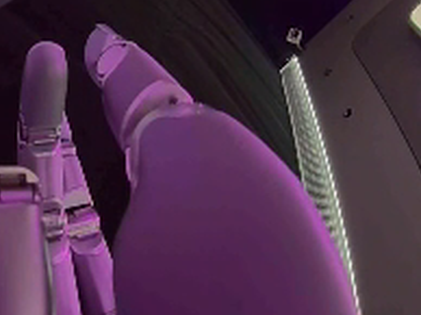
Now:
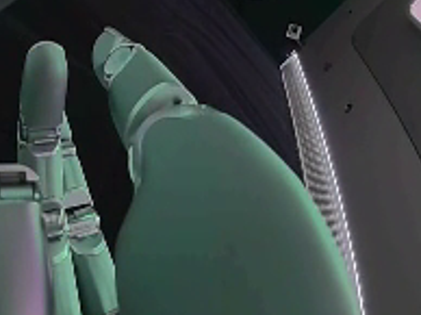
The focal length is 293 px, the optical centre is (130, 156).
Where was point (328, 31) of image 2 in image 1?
[329, 36]
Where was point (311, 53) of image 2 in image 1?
[311, 58]
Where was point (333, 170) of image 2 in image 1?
[331, 174]
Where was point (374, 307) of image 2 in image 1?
[370, 313]
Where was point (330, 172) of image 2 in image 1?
[328, 176]
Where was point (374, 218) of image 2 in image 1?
[371, 224]
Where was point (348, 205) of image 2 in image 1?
[346, 211]
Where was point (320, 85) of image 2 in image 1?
[319, 91]
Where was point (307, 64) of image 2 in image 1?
[307, 68]
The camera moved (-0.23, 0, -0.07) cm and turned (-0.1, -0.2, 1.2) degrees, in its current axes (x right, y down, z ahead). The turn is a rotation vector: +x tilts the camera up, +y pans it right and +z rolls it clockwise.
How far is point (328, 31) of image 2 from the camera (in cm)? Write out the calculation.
Same point in image 1: (329, 36)
Lens distortion: too large to triangulate
Depth by eye ≈ 244.6 cm
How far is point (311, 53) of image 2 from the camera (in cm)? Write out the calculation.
Same point in image 1: (311, 58)
Lens distortion: too large to triangulate
Depth by eye ≈ 253.0 cm
